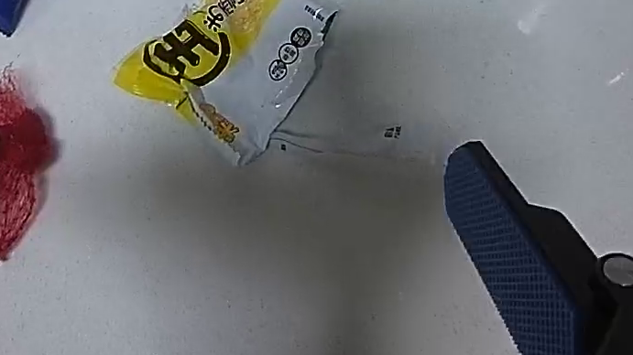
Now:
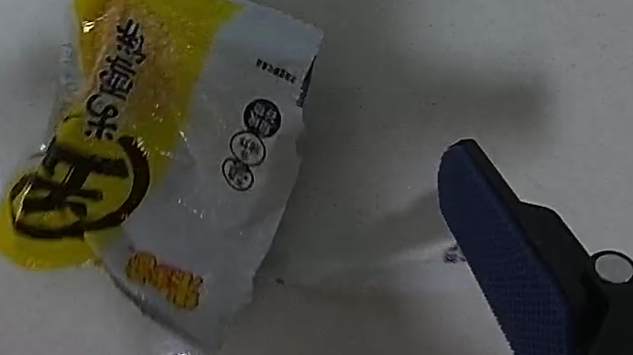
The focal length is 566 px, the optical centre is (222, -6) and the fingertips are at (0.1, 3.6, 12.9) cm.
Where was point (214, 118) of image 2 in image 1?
[272, 37]
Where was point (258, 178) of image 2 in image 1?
[290, 72]
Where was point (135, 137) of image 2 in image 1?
[228, 36]
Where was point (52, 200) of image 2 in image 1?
[170, 54]
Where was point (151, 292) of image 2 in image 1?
[208, 128]
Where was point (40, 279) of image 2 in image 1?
[139, 106]
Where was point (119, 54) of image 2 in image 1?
out of view
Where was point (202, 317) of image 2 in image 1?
[233, 151]
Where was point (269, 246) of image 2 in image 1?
[284, 117]
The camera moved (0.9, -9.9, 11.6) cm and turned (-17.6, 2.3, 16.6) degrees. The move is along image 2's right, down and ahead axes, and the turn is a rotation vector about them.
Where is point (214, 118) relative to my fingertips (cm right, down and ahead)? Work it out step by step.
In image 1: (272, 37)
Lens distortion: small
Without the rotation = (272, 37) rotated by (17.6, -2.3, -16.6) degrees = (235, -150)
Parallax in y = -150 - 118 = -268 px
Pixels from centre = -150 - (-6) = -144 px
Depth = (focal length · move down - pixels from centre · move ahead) / parallax = (566 · (-9.9) - (-144) · 11.6) / (-268) = (-5603.4 - (-1670.4)) / (-268) = -3933 / (-268) = 14.7 cm
Right of the camera = (x - centre x) · depth / focal length = (214 - 222) · 14.7 / 566 = -0.2 cm
Down from the camera = (y - centre y) · depth / focal length = (118 - (-6)) · 14.7 / 566 = 3.2 cm
From the fingertips = (right, down, depth) - fingertips = (-0.2, 3.2, 14.7) - (0.1, 3.6, 12.9) = (-0.3, -0.4, 1.8) cm
Between the fingers? no
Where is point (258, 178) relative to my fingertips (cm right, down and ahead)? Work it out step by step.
In image 1: (290, 72)
Lens distortion: small
Without the rotation = (290, 72) rotated by (17.6, -2.3, -16.6) degrees = (262, -121)
Parallax in y = -121 - 178 = -299 px
Pixels from centre = -121 - (-6) = -115 px
Depth = (focal length · move down - pixels from centre · move ahead) / parallax = (566 · (-9.9) - (-115) · 11.6) / (-299) = (-5603.4 - (-1334)) / (-299) = -4269.4 / (-299) = 14.3 cm
Right of the camera ≈ 0.9 cm
Down from the camera ≈ 4.9 cm
From the fingertips = (right, down, depth) - fingertips = (0.9, 4.9, 14.3) - (0.1, 3.6, 12.9) = (0.8, 1.3, 1.4) cm
Between the fingers? maybe
